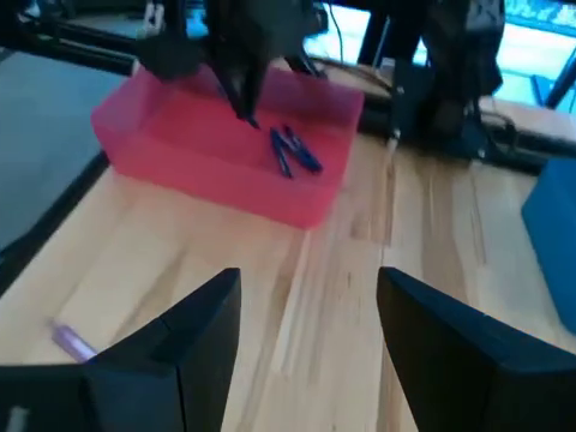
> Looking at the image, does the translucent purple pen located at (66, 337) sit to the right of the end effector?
no
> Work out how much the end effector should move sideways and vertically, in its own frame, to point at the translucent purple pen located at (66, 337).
The gripper should go 6.9 inches left and 5.4 inches down.
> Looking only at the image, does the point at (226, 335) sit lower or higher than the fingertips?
In the image, the point at (226, 335) appears lower than the fingertips.
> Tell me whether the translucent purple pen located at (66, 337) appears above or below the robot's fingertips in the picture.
In the picture, the translucent purple pen located at (66, 337) is below the robot's fingertips.
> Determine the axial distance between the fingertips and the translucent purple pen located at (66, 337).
Still 5.9 inches.
